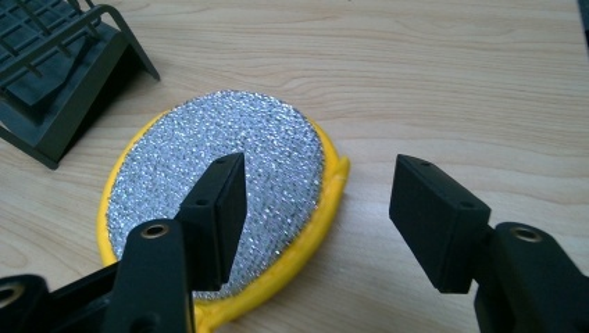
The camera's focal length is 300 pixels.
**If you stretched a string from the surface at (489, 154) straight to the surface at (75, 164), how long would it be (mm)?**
246 millimeters

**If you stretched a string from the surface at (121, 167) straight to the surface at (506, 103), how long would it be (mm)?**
212 millimeters

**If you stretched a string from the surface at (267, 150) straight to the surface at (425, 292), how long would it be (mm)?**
96 millimeters

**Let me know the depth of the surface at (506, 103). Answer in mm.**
175 millimeters

